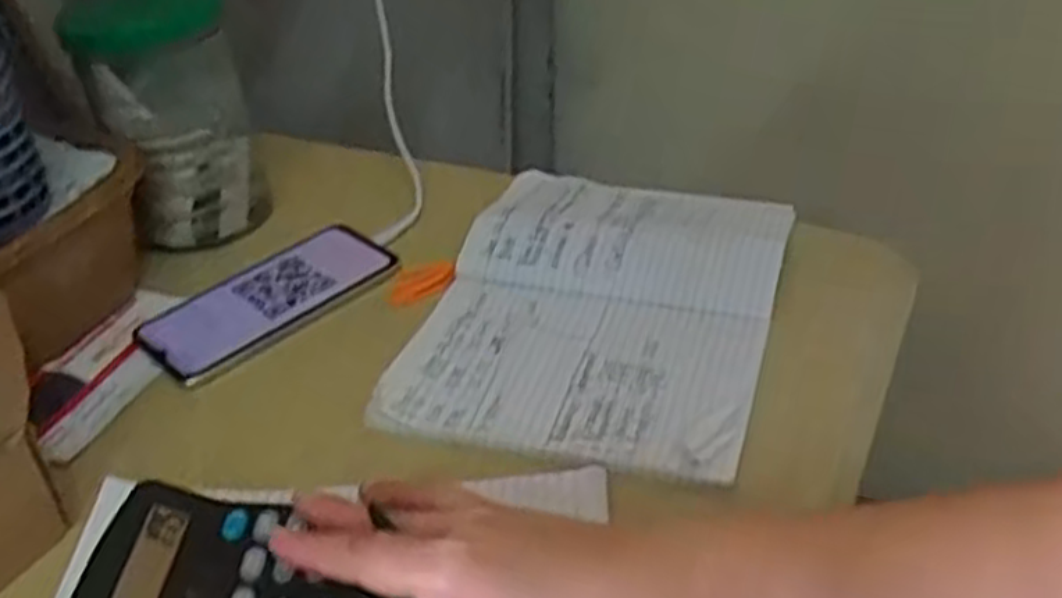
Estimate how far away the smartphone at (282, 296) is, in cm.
60.9
